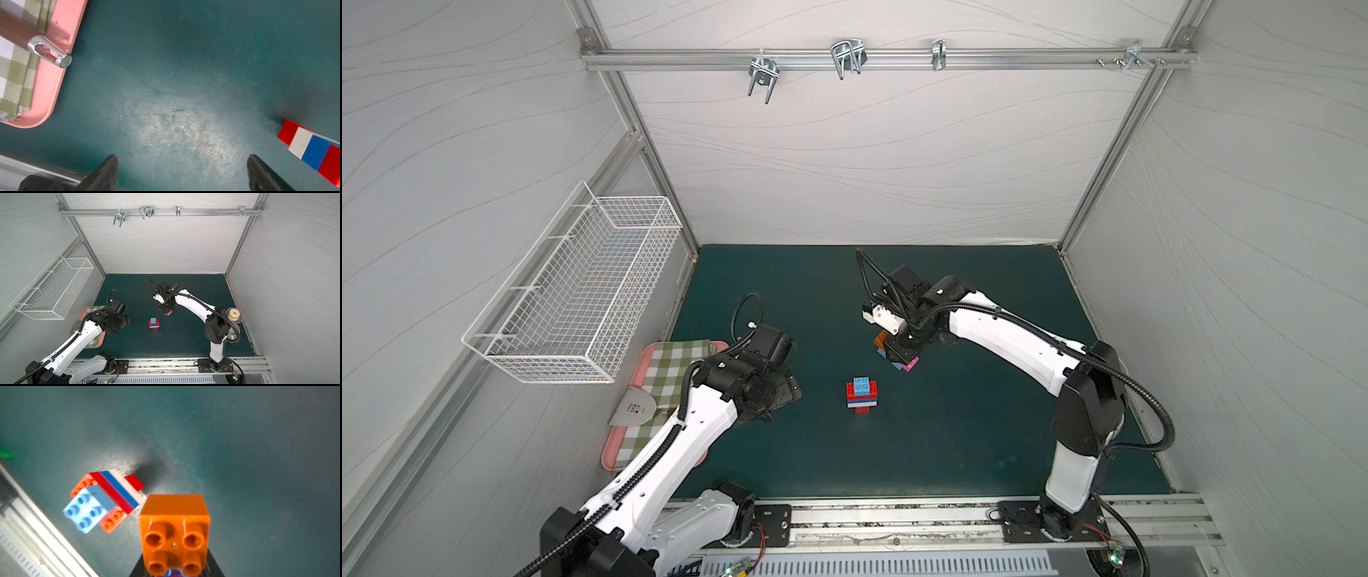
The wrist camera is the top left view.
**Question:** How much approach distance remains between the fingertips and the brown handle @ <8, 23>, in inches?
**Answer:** 4.0 inches.

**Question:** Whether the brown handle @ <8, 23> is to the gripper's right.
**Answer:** No.

